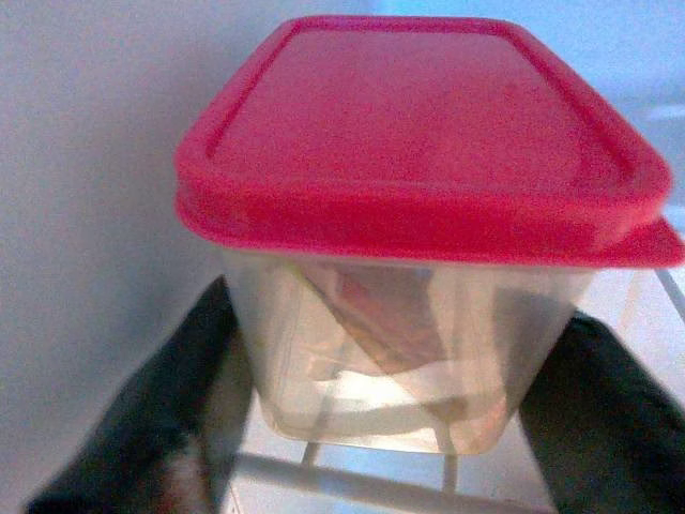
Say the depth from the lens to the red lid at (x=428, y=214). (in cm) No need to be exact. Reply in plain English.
The red lid at (x=428, y=214) sits 5 centimeters from the camera.
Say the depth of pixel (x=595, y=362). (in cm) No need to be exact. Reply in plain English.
Pixel (x=595, y=362) sits 7 centimeters from the camera.
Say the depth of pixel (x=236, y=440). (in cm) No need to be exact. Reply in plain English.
Pixel (x=236, y=440) sits 8 centimeters from the camera.
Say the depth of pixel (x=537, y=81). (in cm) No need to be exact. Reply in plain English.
Pixel (x=537, y=81) sits 8 centimeters from the camera.
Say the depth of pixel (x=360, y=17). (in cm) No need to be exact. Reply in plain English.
Pixel (x=360, y=17) sits 10 centimeters from the camera.
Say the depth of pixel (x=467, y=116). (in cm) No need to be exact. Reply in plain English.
Pixel (x=467, y=116) sits 7 centimeters from the camera.
